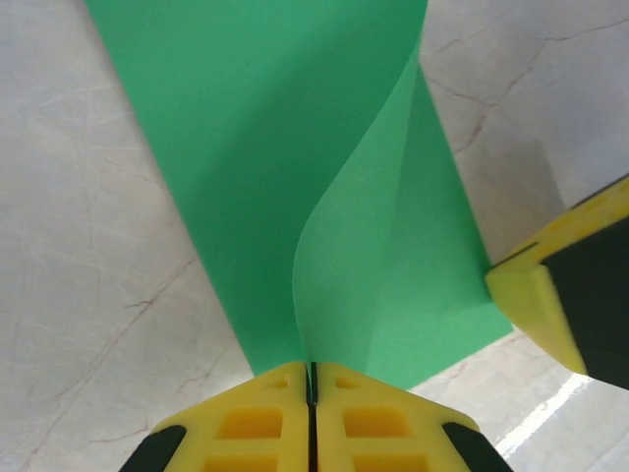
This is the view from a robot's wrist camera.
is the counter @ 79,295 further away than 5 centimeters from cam Yes
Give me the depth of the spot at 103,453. 11.7 centimeters
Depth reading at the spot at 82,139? 11.2 centimeters
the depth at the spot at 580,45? 14.7 centimeters
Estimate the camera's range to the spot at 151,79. 11.5 centimeters
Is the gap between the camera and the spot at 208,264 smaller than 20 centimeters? Yes
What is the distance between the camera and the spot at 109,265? 11.5 centimeters
